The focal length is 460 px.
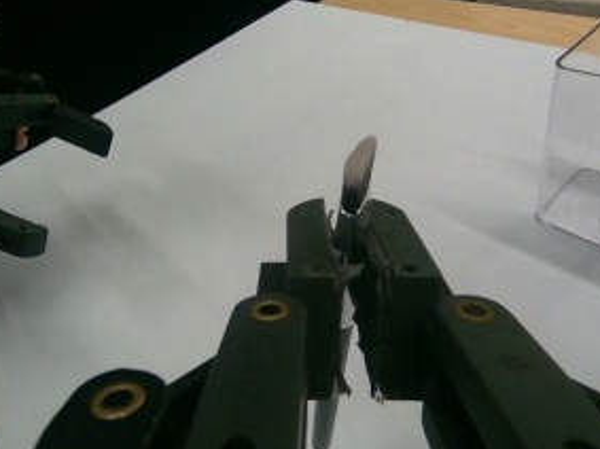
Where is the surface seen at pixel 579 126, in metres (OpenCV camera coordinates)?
(0.130, -0.046, 0.213)

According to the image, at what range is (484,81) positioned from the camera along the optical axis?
385mm

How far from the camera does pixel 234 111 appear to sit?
0.448 metres

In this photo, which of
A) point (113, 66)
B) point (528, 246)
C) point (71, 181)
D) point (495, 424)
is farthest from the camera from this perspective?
point (113, 66)

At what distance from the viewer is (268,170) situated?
37.1 centimetres

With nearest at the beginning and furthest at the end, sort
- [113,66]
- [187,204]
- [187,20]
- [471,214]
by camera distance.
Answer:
[471,214], [187,204], [113,66], [187,20]

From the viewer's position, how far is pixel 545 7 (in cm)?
163.3

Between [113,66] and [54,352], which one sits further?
[113,66]

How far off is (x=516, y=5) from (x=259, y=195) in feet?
5.876

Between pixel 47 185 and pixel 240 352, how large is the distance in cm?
44.0

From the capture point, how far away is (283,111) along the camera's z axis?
42.7 centimetres

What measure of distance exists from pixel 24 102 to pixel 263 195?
0.560ft

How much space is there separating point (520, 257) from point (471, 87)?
0.597 ft

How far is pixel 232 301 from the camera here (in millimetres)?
286

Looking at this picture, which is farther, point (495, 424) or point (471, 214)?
point (471, 214)

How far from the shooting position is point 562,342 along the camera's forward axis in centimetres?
22.2

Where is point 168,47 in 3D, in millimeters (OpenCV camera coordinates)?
(-308, -414, 1067)

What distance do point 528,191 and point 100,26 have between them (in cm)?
94.4

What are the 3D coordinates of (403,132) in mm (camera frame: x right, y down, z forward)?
(82, -73, 363)

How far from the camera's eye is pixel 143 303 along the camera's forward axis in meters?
0.303

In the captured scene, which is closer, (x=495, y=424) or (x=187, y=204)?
(x=495, y=424)

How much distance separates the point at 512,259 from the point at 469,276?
0.026 meters

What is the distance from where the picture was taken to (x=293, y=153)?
1.241 ft
